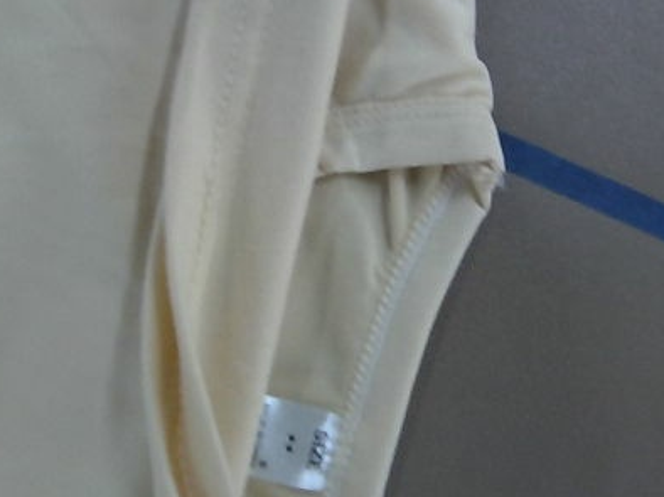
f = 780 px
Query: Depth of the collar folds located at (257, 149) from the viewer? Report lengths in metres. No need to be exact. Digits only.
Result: 0.20
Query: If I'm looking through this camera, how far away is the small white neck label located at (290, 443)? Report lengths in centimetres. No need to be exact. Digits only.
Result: 20
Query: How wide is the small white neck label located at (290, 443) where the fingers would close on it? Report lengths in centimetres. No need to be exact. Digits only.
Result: 2
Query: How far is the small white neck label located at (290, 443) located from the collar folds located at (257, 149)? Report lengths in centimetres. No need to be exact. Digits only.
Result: 8
